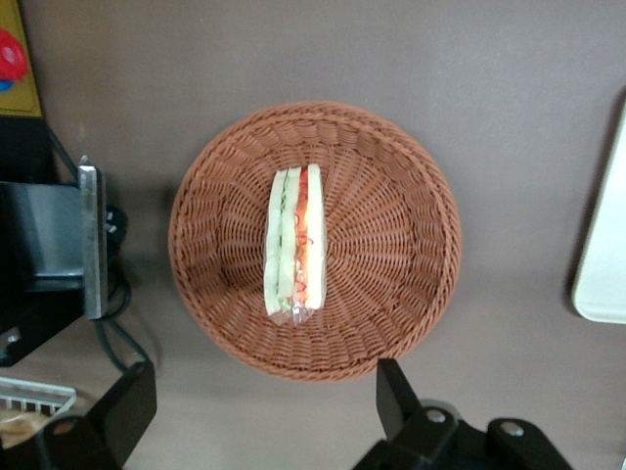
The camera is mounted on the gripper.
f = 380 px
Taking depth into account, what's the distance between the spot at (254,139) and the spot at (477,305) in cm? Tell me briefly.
Taking depth into account, the spot at (254,139) and the spot at (477,305) are 31.4 centimetres apart.

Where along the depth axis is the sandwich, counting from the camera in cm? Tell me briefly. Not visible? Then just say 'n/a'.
The depth of the sandwich is 33.4 centimetres.

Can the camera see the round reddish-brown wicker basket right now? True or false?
True.

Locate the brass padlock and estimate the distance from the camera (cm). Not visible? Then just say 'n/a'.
n/a

